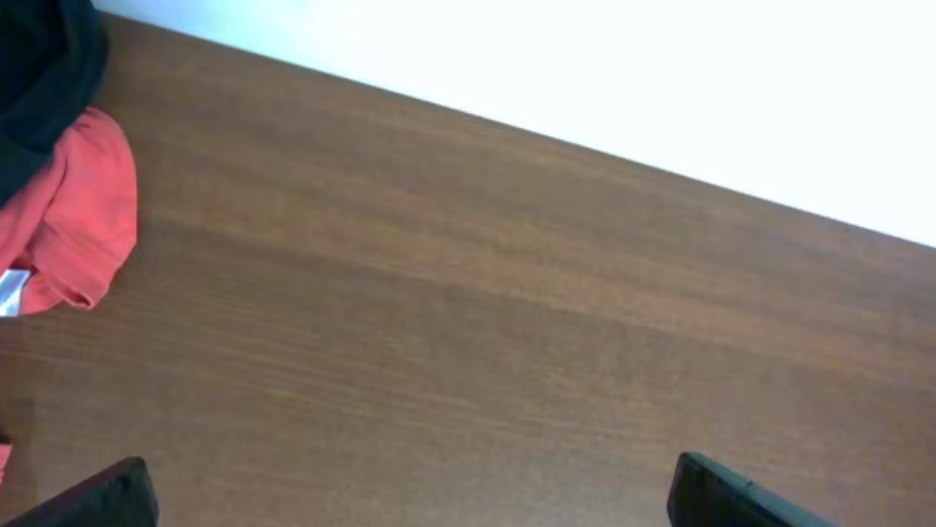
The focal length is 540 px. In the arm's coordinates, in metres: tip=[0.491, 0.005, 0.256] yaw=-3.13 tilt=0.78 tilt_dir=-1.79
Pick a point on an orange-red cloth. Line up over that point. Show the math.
Orange-red cloth: at (63, 230)
Spot straight below the gripper: (323, 463)
Error right in the picture ≈ -0.162 m
Error up in the picture ≈ 0.131 m
Picture right, in the arm's axes = (cos(yaw), sin(yaw)) = (cos(-3.13), sin(-3.13)) = (-1.000, -0.012)
Picture up, in the arm's axes = (-sin(yaw), cos(yaw)) = (0.012, -1.000)
Move = error right × picture right + error up × picture up = -0.162 × (-1.000, -0.012) + 0.131 × (0.012, -1.000) = (0.164, -0.129) m
Target = tip + move = (0.491, 0.005) + (0.164, -0.129) = (0.655, -0.124) m
Length of the move = √(0.164² + (-0.129)²) = 0.209 m
Lined up before the move (within 0.02 m)? 0.209 ≥ 0.02, so no
